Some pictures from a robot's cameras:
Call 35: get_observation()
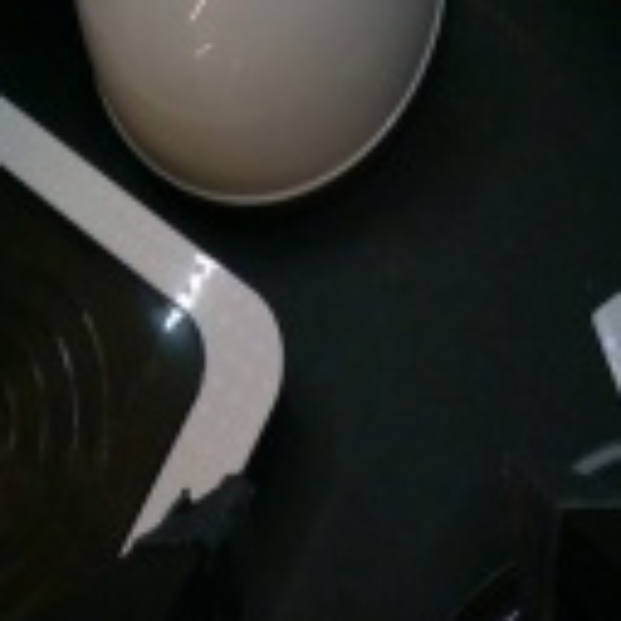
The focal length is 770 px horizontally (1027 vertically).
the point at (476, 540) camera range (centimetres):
23.8
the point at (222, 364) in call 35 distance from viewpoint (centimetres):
21.4
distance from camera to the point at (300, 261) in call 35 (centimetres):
27.3
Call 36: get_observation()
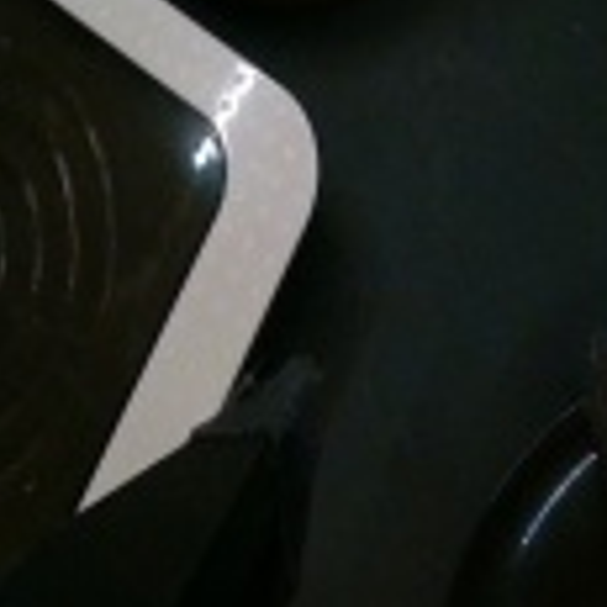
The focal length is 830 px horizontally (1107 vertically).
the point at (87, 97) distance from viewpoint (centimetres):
21.2
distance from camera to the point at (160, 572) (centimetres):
8.5
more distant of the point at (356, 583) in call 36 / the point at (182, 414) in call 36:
point at (356, 583) in call 36
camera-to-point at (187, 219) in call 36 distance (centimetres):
20.2
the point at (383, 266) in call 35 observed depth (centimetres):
26.8
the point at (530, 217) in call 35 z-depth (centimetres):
26.5
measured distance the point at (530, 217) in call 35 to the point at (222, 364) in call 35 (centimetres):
11.7
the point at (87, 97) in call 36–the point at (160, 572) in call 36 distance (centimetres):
14.5
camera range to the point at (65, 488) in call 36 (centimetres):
20.1
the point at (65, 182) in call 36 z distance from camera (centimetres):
21.1
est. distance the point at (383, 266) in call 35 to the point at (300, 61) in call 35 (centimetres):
6.5
